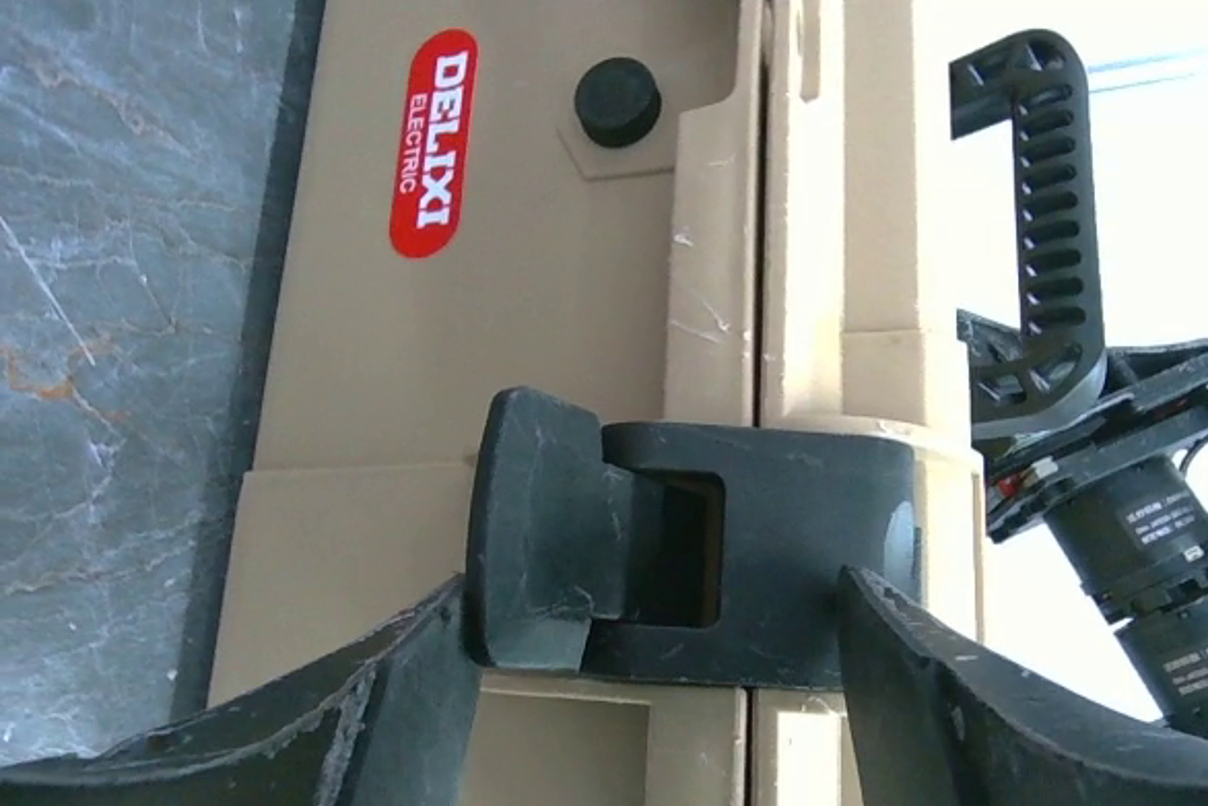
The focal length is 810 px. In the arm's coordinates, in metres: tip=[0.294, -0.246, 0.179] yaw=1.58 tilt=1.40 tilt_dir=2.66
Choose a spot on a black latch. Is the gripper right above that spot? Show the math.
Black latch: pixel (691, 541)
Spot straight below the gripper: (603, 598)
Error right in the picture ≈ 0.015 m
Error up in the picture ≈ 0.012 m
Picture right, in the arm's axes = (cos(yaw), sin(yaw)) = (cos(1.58), sin(1.58)) = (-0.009, 1.000)
Picture up, in the arm's axes = (-sin(yaw), cos(yaw)) = (-1.000, -0.009)
Move = error right × picture right + error up × picture up = 0.015 × (-0.009, 1.000) + 0.012 × (-1.000, -0.009) = (-0.012, 0.015) m
Target = tip + move = (0.294, -0.246) + (-0.012, 0.015) = (0.282, -0.231) m
Distance to move = √((-0.012)² + 0.015²) = 0.019 m
Lined up (within 0.02 m)? 0.019 < 0.02, so yes
